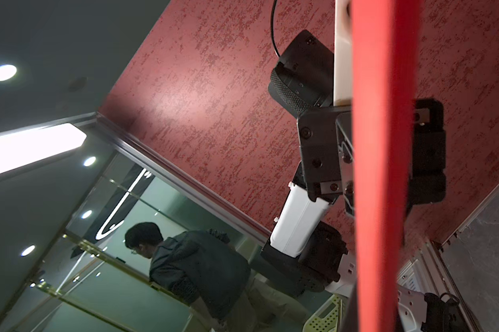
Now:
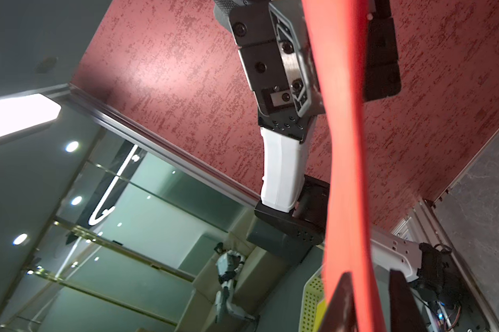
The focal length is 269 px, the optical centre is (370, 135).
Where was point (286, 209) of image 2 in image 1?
[294, 254]
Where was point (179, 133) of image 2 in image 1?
[193, 163]
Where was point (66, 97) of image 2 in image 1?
[92, 125]
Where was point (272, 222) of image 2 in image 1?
[278, 266]
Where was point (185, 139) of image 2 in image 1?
[198, 168]
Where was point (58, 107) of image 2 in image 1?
[84, 136]
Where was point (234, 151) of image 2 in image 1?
[244, 182]
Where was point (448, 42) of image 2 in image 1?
[459, 86]
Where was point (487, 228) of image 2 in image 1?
[496, 280]
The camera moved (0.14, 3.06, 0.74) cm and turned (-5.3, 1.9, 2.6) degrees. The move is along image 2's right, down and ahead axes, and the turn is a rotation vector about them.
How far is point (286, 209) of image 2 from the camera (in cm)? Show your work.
Match in image 1: (294, 254)
Lens distortion: small, but non-square pixels can throw off triangulation
Depth: about 41.3 cm
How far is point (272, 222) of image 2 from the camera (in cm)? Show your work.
Match in image 1: (278, 266)
Lens distortion: small, but non-square pixels can throw off triangulation
Depth: about 42.5 cm
